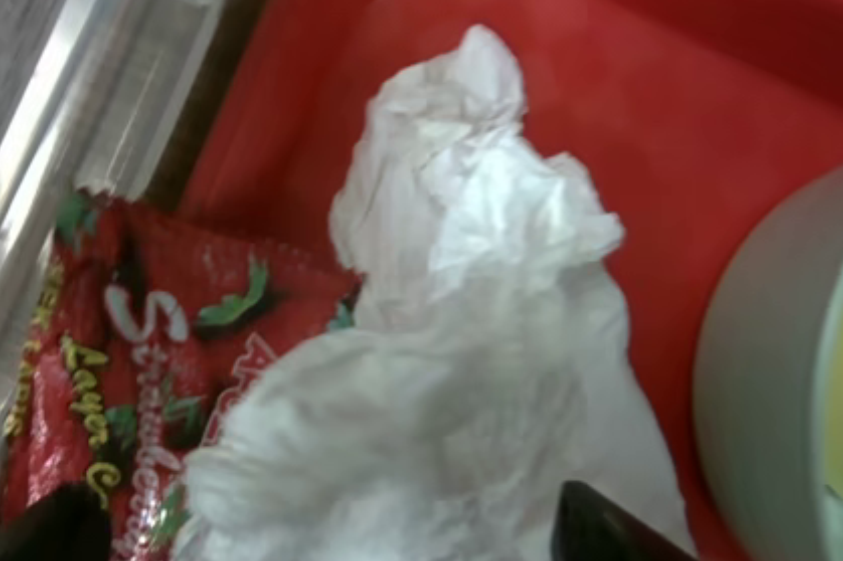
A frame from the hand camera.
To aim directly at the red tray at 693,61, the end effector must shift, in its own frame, up.
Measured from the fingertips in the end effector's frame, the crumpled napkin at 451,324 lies 2.0 cm right, 2.0 cm up and 2.1 cm forward.
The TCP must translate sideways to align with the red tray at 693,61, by 8.0 cm right.
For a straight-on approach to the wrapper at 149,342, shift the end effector 3.0 cm left and 1.5 cm up.
